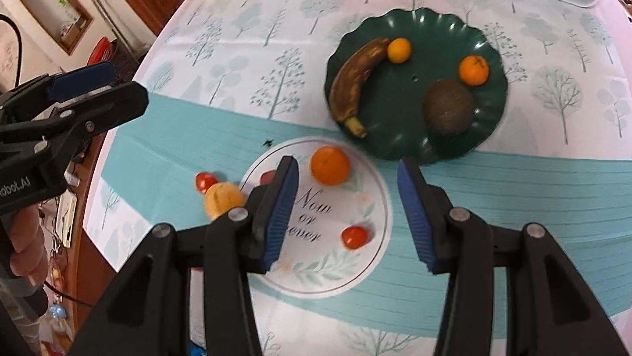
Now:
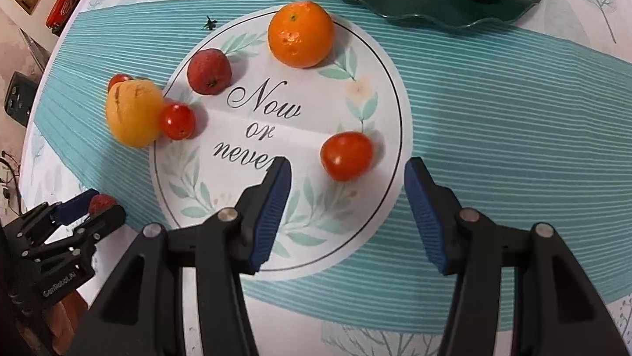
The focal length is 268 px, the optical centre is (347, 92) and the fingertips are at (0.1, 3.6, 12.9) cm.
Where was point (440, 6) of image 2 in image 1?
[419, 143]
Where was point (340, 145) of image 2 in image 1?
[351, 233]
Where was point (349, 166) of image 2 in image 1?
[355, 243]
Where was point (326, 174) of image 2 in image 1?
[343, 246]
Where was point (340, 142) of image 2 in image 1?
[351, 231]
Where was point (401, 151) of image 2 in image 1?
[385, 235]
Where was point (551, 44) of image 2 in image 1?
[499, 160]
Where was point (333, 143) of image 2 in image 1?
[347, 232]
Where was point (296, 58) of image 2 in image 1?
[327, 180]
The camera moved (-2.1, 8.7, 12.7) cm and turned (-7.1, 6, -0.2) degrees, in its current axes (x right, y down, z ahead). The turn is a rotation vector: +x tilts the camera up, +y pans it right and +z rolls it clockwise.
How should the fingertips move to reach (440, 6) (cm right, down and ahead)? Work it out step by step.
In image 1: (419, 143)
Lens distortion: too large to triangulate
Estimated depth ≈ 19.0 cm
Right of the camera ≈ 7.2 cm
Down from the camera ≈ -6.6 cm
Offset = (right, down, depth) − fingertips = (7.2, -6.6, 19.0) − (0.1, 3.6, 12.9) = (7.1, -10.2, 6.1) cm
Between the fingers? no
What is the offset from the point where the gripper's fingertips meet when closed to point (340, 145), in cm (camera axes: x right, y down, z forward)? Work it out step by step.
In image 1: (351, 233)
Lens distortion: too large to triangulate
Estimated depth ≈ 14.0 cm
Right of the camera = (x − centre x) × depth ÷ focal length = (340 − 347) × 14.0 ÷ 268 = -0.4 cm
Down from the camera = (y − centre y) × depth ÷ focal length = (145 − 92) × 14.0 ÷ 268 = 2.8 cm
Offset = (right, down, depth) − fingertips = (-0.4, 2.8, 14.0) − (0.1, 3.6, 12.9) = (-0.5, -0.8, 1.1) cm
Between the fingers? maybe
